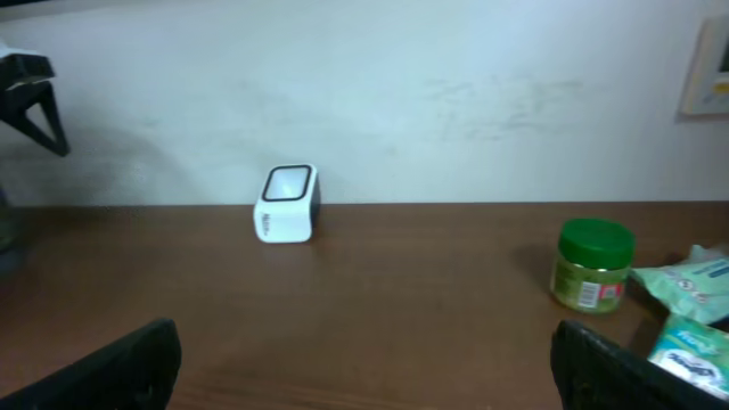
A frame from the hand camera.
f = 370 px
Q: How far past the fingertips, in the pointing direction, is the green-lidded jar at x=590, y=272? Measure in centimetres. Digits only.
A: 23
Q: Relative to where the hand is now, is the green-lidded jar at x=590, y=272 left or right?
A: right
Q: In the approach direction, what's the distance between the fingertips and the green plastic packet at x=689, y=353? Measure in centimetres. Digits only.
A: 16
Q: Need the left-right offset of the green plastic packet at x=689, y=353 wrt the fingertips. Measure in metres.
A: right 0.27
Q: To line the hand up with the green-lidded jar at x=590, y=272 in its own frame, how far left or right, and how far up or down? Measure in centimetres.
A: right 23, down 14
